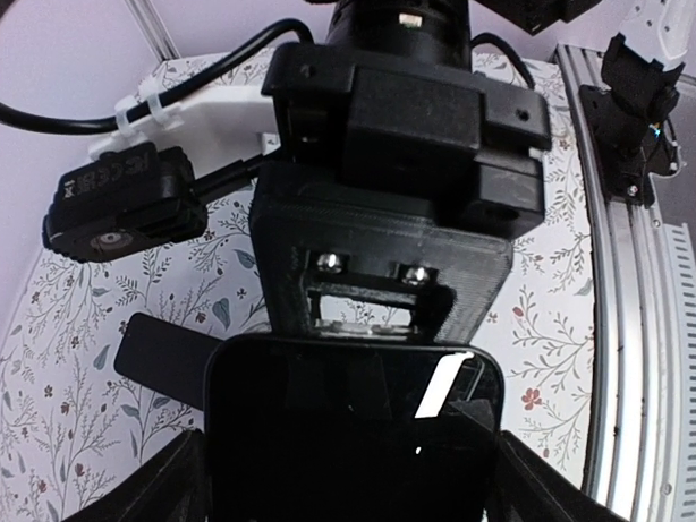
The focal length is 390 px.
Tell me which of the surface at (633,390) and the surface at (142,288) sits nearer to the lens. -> surface at (633,390)
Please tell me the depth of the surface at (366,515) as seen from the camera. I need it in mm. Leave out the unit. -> 80
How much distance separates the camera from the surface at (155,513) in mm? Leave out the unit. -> 62
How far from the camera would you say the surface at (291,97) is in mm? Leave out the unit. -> 74
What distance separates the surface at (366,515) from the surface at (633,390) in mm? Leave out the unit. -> 322
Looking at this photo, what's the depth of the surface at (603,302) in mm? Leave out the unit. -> 313
